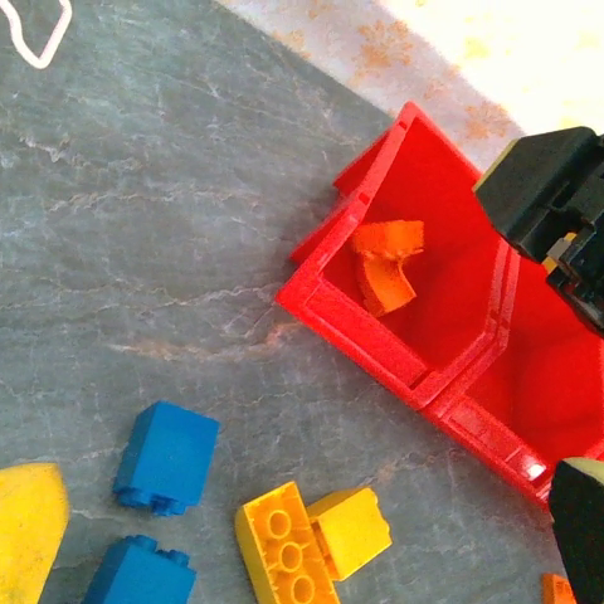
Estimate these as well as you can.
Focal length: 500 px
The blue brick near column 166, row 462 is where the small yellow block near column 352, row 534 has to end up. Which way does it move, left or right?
left
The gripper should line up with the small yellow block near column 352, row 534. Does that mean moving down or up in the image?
down
